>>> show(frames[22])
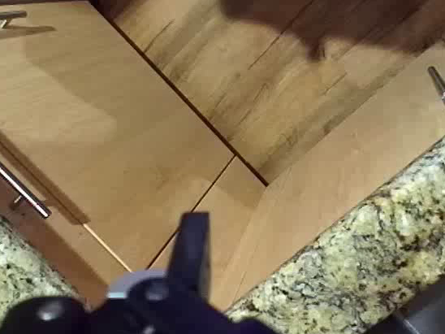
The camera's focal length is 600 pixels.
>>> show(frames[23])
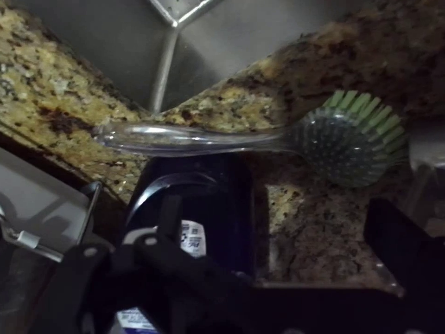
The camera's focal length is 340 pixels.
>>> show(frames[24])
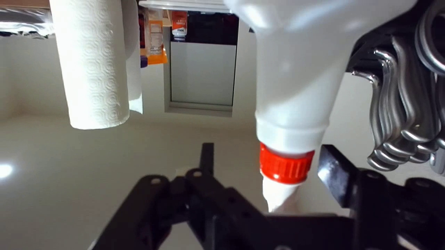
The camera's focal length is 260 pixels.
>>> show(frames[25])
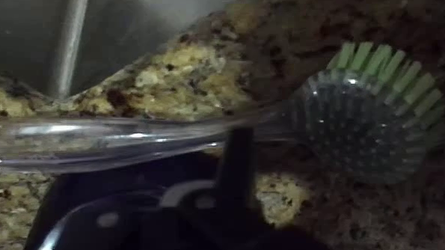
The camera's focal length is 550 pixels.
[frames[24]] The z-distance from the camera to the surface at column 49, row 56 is 13 feet.
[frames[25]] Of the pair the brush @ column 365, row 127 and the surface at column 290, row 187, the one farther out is the surface at column 290, row 187.
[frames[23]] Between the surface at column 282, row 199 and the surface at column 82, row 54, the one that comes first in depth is the surface at column 82, row 54.
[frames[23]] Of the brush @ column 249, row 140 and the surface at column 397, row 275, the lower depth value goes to the surface at column 397, row 275.
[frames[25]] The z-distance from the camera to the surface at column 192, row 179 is 1 foot.
